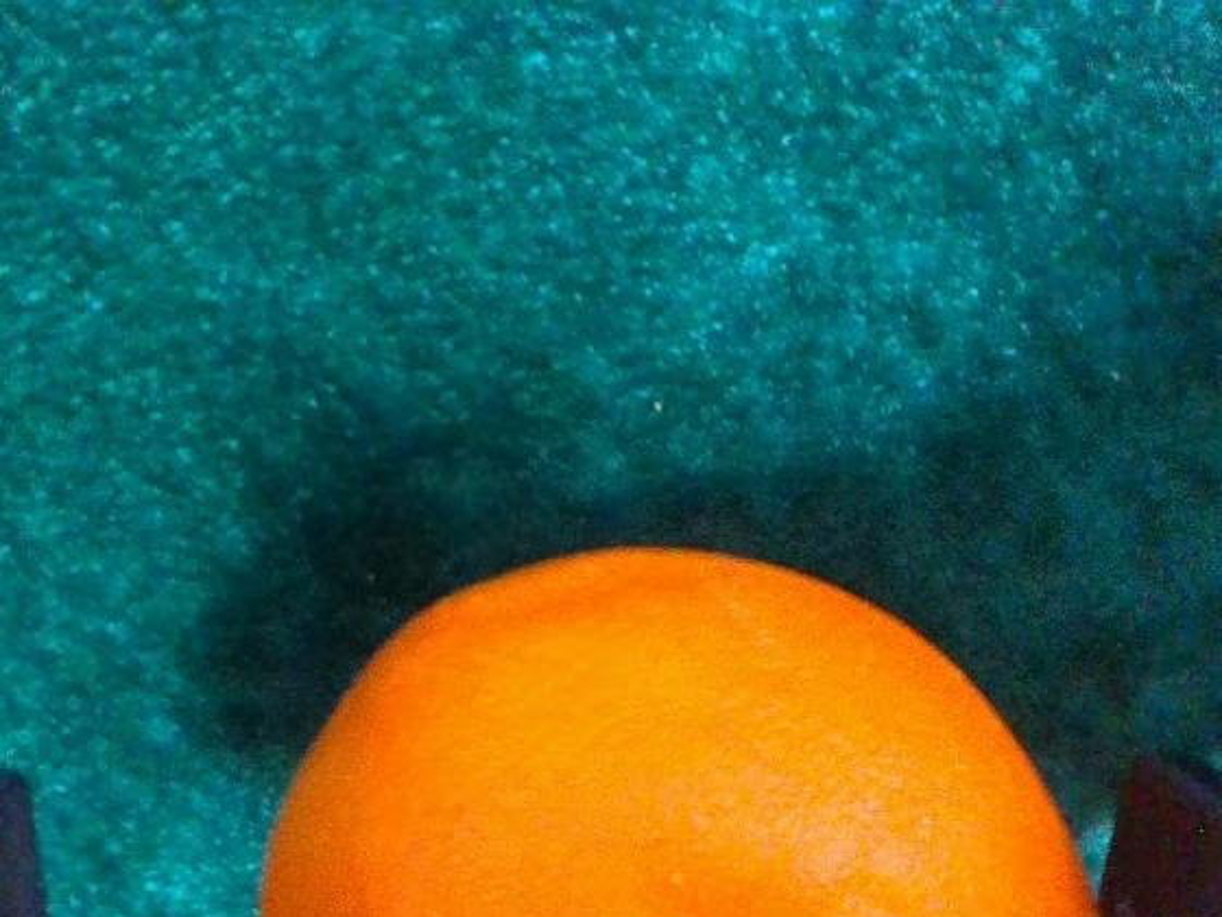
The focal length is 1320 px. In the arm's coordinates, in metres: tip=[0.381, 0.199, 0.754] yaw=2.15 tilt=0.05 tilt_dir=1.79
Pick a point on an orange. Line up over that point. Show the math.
Orange: at (638, 795)
Going straight down, the gripper lands at: (555, 710)
Gap right in the image: about 0.003 m
Gap up in the image: about 0.021 m (measured parallel to the ground, though from here the point appears below the landing spot)
Image right, in the arm's axes = (cos(yaw), sin(yaw)) = (cos(2.15), sin(2.15)) = (-0.547, 0.837)
Image up, in the arm's axes = (-sin(yaw), cos(yaw)) = (-0.837, -0.547)
Move = gap right * image right + gap up * image up = 0.003 * (-0.547, 0.837) + 0.021 * (-0.837, -0.547) = (-0.019, -0.009) m
Goal = tip + move = (0.381, 0.199) + (-0.019, -0.009) = (0.362, 0.190) m
Distance to move = sqrt((-0.019)^2 + (-0.009)^2) = 0.021 m
Lined up before the move (within 0.02 m)? 0.021 >= 0.02, so no
